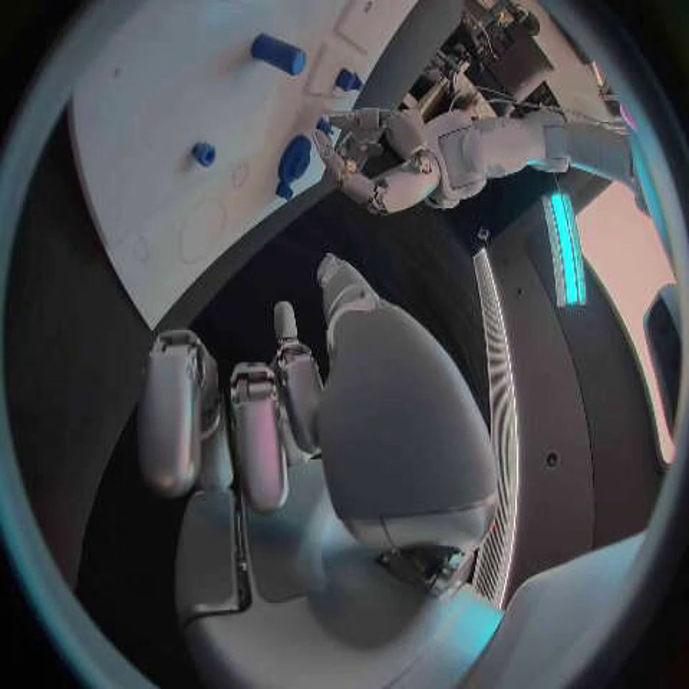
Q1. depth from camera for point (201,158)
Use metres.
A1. Point (201,158) sits about 0.084 m away.

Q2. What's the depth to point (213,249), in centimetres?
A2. Looks like 19.4 cm.

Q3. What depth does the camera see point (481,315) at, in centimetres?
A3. About 206.4 cm from the camera.

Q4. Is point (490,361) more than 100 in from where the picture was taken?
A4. no

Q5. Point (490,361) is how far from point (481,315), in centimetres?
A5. roughly 62.0 cm

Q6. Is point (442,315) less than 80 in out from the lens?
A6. yes

